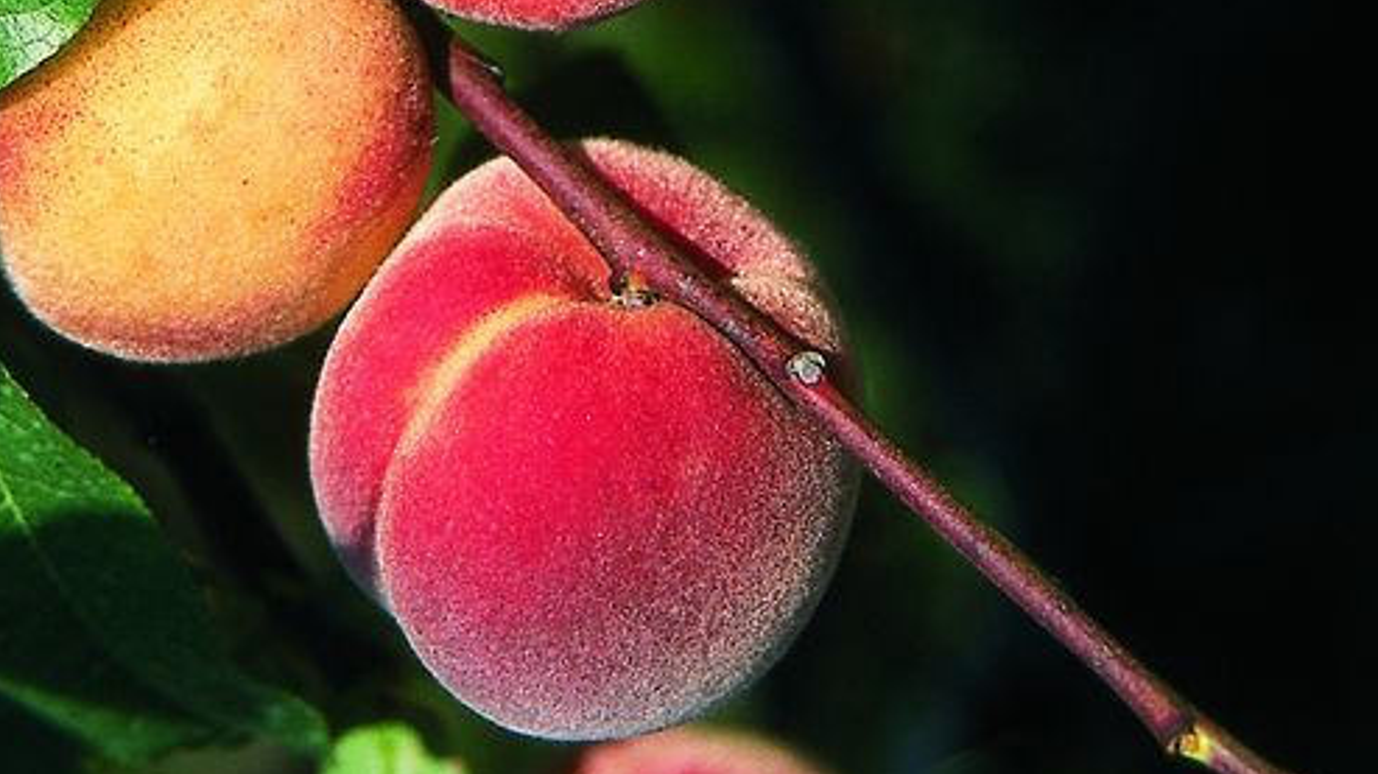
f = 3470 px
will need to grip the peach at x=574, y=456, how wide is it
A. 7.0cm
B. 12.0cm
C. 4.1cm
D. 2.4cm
A
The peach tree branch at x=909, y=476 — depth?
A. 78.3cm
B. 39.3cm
B
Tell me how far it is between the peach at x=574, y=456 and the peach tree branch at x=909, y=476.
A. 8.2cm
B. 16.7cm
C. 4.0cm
C
